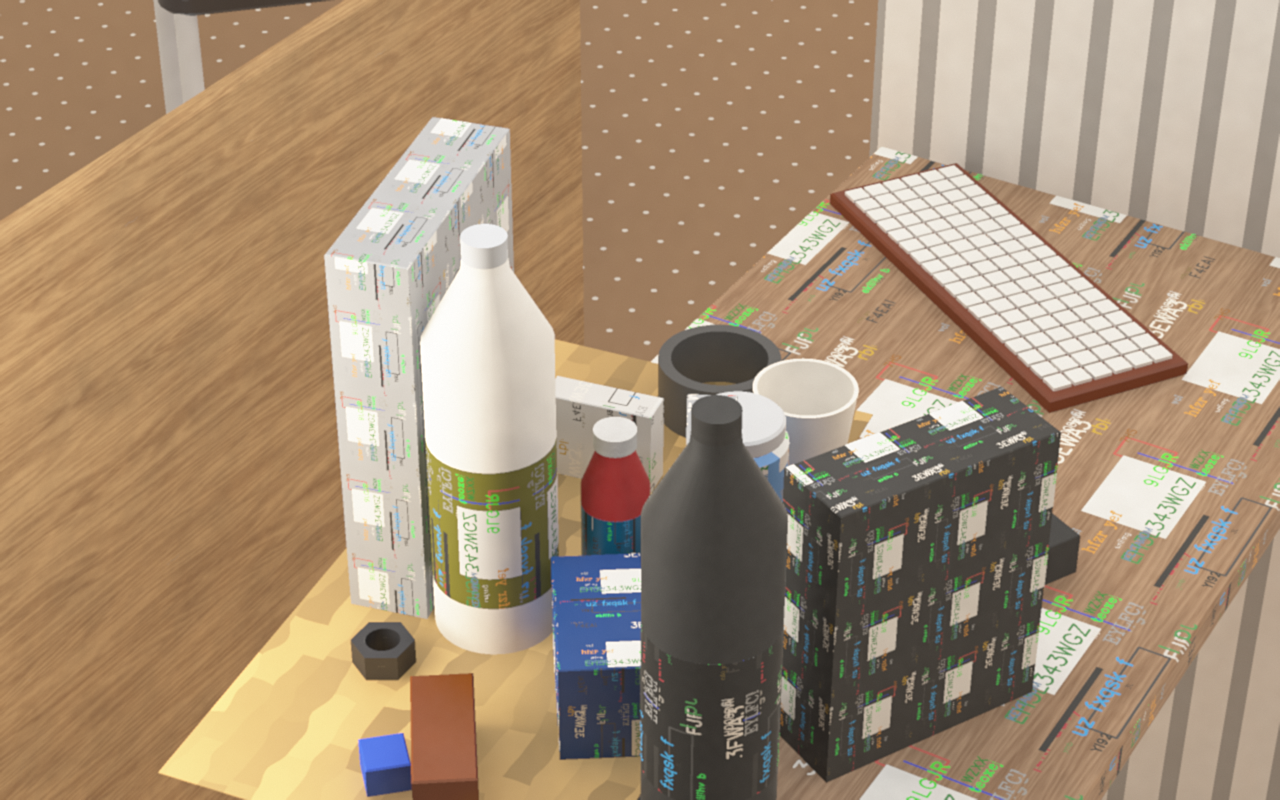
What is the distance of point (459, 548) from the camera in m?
1.80

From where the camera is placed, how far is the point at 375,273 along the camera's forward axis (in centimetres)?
172.1

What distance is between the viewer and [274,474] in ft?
7.68

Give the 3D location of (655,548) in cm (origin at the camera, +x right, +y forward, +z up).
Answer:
(0.9, 157.1, -8.8)

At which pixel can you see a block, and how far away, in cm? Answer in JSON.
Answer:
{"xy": [385, 764], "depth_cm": 171.6}

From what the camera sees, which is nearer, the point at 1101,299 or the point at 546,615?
the point at 546,615

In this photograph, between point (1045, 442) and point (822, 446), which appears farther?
point (822, 446)

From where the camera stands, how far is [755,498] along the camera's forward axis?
1560mm

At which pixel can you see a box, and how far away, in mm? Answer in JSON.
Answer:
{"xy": [914, 579], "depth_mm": 1683}

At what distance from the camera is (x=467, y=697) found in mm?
1736

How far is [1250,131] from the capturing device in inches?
88.03

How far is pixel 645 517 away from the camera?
1.58 metres

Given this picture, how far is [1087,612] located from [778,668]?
34.1 cm

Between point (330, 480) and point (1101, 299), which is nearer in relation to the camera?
point (1101, 299)

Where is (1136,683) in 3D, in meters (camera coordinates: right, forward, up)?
(0.340, 1.821, -0.194)

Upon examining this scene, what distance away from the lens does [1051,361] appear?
2119 mm

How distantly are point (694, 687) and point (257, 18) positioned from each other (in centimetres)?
278.3

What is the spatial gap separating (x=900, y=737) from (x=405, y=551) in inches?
14.39

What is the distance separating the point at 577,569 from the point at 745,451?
0.27 metres
